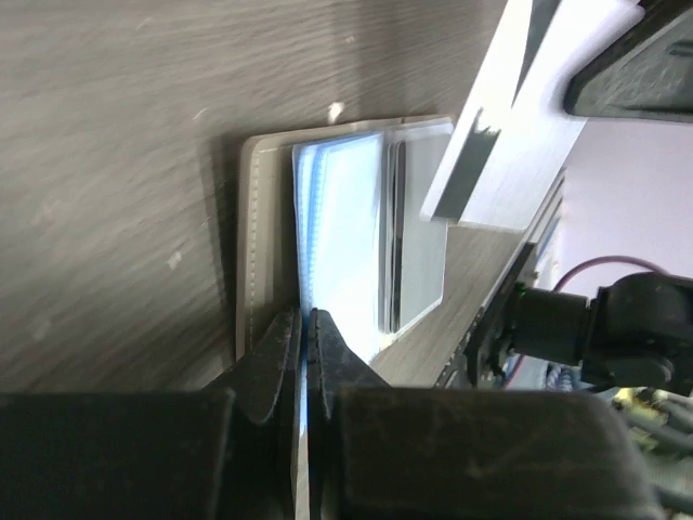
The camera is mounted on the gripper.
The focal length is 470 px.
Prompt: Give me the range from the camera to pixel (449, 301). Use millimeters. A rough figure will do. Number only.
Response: 314

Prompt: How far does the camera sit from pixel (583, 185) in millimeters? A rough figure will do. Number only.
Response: 657

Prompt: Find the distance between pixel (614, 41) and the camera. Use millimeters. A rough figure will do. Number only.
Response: 163

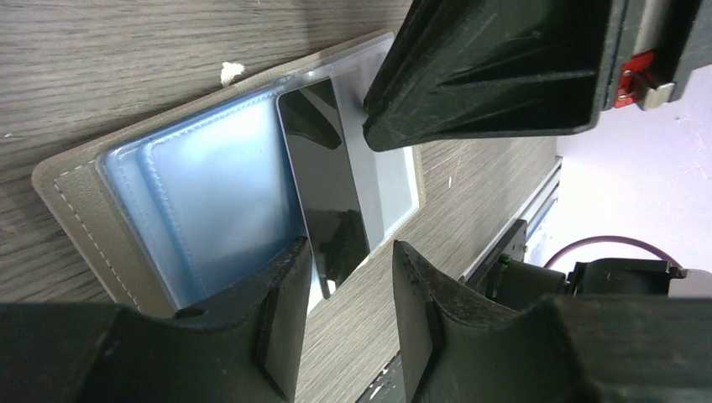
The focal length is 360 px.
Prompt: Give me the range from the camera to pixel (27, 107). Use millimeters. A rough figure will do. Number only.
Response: 82

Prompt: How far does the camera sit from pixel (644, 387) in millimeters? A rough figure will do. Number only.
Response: 30

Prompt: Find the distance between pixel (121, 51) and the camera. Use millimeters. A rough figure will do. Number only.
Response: 94

